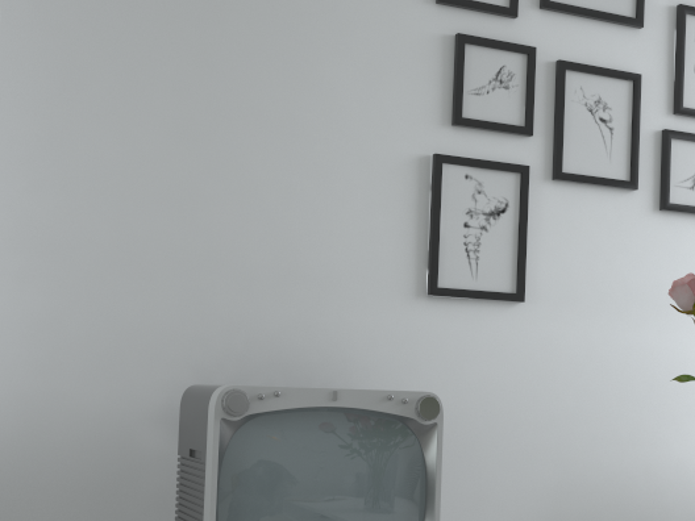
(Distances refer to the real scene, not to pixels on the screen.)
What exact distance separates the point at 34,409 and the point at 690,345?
1.50 metres

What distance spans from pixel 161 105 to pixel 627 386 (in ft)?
3.98

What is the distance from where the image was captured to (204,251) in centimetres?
235

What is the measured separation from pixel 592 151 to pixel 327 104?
2.12 ft

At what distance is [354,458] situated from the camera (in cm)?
201

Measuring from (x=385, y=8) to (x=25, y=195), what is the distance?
84cm

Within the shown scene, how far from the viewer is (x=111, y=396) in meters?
2.26

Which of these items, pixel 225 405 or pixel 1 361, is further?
pixel 1 361

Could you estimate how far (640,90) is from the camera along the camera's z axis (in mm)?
2728

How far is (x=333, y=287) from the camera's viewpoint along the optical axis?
2.43 meters

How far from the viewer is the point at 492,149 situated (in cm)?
259

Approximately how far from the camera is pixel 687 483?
8.86 ft

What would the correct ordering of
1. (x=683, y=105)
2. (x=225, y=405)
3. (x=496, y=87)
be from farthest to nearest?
(x=683, y=105) > (x=496, y=87) > (x=225, y=405)

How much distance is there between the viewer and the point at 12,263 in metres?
2.22

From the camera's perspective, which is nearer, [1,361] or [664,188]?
[1,361]

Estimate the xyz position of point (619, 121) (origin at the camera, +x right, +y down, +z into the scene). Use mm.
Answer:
(635, -325, 2707)

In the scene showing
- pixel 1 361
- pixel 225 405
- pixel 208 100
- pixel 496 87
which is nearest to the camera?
pixel 225 405

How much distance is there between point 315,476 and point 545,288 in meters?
0.86

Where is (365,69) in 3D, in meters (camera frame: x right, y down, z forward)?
(0.04, -0.40, 2.50)

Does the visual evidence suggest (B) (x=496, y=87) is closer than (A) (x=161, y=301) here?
No

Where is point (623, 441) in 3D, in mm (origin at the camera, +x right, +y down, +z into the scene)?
(639, 419, 2648)

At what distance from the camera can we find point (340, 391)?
2001mm

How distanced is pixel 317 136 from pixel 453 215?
0.34 m
